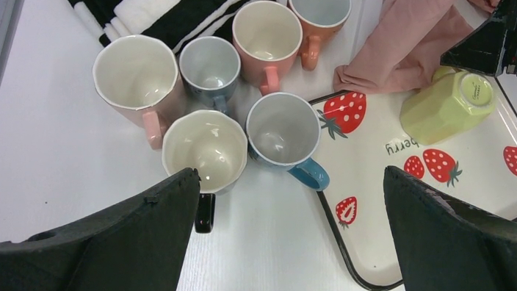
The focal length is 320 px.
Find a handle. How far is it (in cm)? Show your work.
Pixel: (309, 173)
Edges: (299, 164), (327, 186)
Size in pixels = √((327 - 299)² + (186 - 164)²) = 36 px
Actual size ≈ 3.9 cm
Distance from the camera = focal length × actual size / size in pixels = 320 × 3.9 / 36 = 34.7 cm
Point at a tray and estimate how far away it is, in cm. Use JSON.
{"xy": [506, 189], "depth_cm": 47.3}
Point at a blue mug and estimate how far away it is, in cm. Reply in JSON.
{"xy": [210, 63], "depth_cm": 40.1}
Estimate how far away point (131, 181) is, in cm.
39.2
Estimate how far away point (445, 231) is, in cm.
8.8
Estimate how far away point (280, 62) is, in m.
0.367
